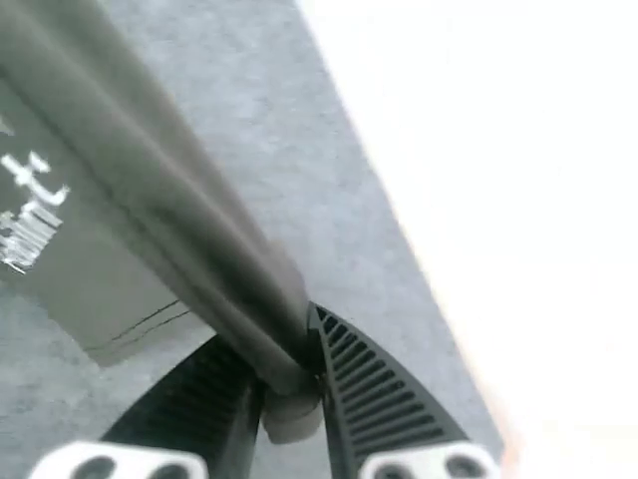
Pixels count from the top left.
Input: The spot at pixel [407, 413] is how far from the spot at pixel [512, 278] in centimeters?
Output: Estimated: 42.1 centimetres.
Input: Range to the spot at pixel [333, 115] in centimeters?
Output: 43.4 centimetres.
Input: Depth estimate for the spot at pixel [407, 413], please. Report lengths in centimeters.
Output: 9.0 centimetres.
